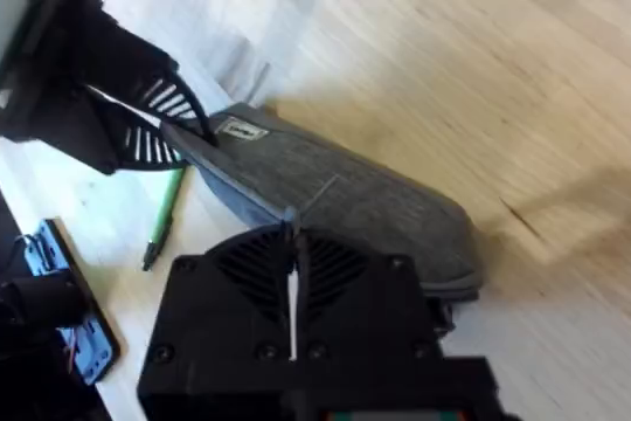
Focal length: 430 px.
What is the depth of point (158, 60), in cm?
26.8
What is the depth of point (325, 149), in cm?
28.7
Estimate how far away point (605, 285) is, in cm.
23.2
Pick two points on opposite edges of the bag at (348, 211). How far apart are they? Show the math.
True size ≈ 21.4 cm
Endpoints: (163, 124), (481, 273)
Apparent size = √((481 - 163)² + (273 - 124)²) = 351 px
